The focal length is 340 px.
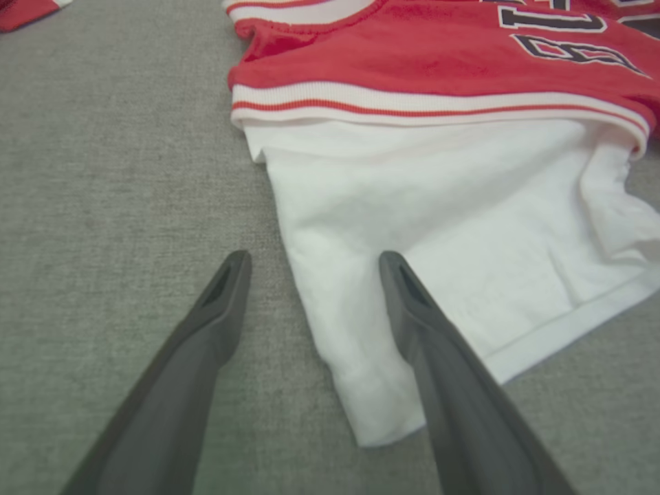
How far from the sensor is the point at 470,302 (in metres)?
0.103

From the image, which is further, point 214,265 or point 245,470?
point 214,265

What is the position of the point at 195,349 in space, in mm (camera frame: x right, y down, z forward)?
(-28, 21, 69)

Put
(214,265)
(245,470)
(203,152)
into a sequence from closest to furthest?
(245,470) < (214,265) < (203,152)

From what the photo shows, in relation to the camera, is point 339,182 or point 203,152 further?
point 203,152

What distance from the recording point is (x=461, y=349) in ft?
0.235

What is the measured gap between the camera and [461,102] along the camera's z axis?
13.6cm

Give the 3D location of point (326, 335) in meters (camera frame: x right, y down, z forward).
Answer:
(-0.001, 0.024, 0.093)

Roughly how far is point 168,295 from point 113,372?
0.95 inches

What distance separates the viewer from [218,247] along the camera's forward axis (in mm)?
108

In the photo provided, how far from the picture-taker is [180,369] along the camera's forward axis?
0.213 feet

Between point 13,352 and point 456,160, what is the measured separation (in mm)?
144

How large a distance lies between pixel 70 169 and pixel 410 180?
12.3cm

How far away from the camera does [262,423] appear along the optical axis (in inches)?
3.38

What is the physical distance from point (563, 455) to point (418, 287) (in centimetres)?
5.8

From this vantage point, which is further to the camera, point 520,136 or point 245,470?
point 520,136

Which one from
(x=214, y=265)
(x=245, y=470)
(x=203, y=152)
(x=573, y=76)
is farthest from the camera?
(x=573, y=76)

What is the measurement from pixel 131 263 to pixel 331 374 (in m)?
0.070

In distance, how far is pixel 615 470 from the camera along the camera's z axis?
0.085m

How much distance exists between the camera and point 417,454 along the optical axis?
86 mm

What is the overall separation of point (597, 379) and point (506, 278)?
36mm

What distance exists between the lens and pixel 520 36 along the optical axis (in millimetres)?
177

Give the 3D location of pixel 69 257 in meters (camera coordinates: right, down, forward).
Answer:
(-0.082, 0.003, 0.103)
